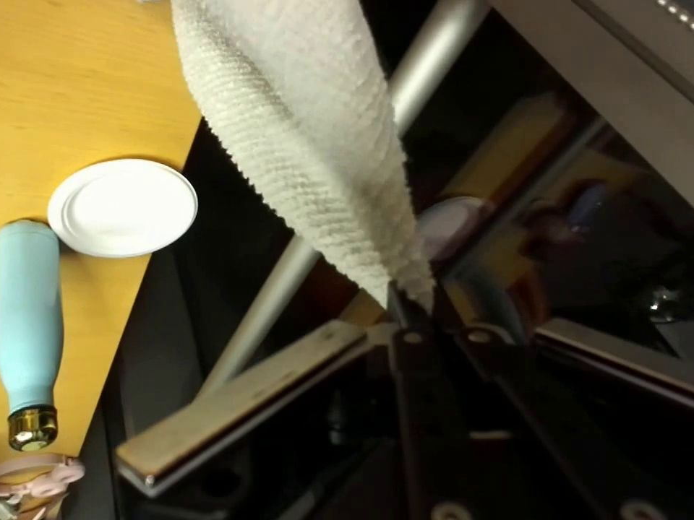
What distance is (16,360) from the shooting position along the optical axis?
511 mm

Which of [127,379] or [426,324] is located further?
[127,379]

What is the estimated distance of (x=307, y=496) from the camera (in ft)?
0.292

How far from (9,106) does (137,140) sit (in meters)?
0.124

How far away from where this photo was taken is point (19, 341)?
1.709ft

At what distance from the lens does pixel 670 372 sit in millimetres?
114

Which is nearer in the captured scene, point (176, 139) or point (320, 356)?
point (320, 356)

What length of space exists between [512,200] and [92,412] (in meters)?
0.902

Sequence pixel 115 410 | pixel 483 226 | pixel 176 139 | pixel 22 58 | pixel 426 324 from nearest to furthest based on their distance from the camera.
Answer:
pixel 426 324 → pixel 22 58 → pixel 176 139 → pixel 483 226 → pixel 115 410

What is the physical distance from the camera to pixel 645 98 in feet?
1.218

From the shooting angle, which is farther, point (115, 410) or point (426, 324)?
point (115, 410)

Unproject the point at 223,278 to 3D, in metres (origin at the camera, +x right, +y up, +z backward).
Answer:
(-0.319, -0.048, -1.358)

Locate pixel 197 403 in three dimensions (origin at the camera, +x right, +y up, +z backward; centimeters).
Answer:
(-2.8, -2.7, -10.0)

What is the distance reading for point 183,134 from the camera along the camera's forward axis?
0.599 m

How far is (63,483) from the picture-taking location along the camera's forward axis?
1.208 metres

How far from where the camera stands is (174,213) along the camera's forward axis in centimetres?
67.1

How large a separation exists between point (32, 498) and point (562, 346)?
1.463 metres

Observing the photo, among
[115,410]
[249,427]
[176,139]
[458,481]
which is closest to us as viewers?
[458,481]

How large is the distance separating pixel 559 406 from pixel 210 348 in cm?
121.5

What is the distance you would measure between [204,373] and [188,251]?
345 mm

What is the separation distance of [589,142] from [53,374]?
60.7cm

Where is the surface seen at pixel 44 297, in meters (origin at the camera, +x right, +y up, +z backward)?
(-0.329, -0.040, -0.565)

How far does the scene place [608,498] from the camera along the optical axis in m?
0.071
